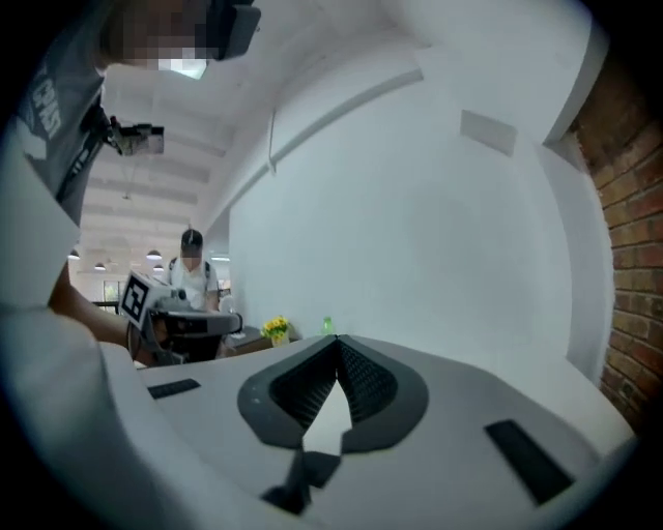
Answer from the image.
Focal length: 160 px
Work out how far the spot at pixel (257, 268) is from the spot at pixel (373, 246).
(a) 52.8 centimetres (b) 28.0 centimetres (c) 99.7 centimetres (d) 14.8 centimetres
(c)

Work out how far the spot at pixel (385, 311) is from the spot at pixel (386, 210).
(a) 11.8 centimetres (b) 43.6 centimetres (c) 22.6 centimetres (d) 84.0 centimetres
(b)

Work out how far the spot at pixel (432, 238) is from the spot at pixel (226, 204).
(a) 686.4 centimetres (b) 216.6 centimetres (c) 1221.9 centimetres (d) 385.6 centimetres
(b)

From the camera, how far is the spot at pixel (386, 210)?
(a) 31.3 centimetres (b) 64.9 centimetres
(b)

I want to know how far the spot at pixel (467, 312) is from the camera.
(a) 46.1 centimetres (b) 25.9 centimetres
(a)

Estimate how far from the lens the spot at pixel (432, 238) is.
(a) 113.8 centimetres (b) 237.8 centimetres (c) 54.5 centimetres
(c)

